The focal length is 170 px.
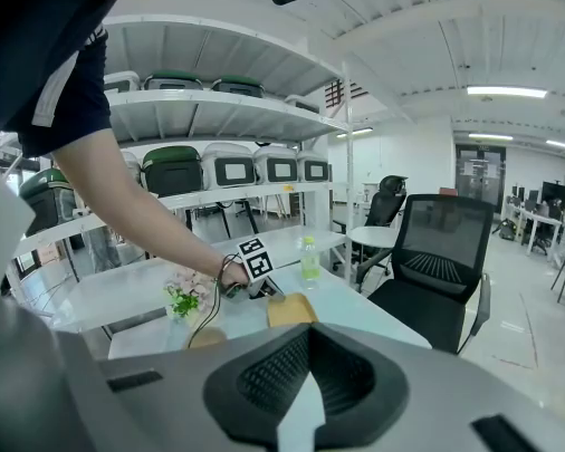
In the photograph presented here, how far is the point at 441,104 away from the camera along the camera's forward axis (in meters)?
2.055

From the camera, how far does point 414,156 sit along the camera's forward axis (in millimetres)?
3333

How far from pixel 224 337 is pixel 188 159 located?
0.786 meters

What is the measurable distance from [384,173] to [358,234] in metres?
3.965

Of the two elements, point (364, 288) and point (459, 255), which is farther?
point (364, 288)

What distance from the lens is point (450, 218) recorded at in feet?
1.975

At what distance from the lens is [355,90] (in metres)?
3.176

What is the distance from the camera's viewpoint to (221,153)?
0.826 m

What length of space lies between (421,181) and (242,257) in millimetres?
4766

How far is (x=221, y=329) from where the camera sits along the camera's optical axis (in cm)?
37.7

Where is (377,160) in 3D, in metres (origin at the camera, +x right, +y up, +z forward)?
(2.589, 1.893, 4.078)

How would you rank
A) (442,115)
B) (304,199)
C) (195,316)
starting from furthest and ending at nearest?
(442,115) > (304,199) > (195,316)

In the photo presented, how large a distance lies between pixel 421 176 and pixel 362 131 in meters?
1.953

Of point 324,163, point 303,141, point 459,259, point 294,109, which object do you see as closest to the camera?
point 459,259

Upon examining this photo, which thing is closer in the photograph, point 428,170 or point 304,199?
point 304,199

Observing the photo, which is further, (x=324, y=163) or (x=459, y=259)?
(x=324, y=163)

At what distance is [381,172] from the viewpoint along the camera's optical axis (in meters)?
4.069

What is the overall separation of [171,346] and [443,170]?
201.54 inches

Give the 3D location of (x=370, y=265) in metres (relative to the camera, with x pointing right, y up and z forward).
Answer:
(0.412, -0.184, 0.712)

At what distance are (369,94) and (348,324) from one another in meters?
4.511

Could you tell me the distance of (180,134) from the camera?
99.1 centimetres

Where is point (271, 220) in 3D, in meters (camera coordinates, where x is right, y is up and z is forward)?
(-0.258, 0.136, 4.083)

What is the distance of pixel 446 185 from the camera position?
289.2 cm
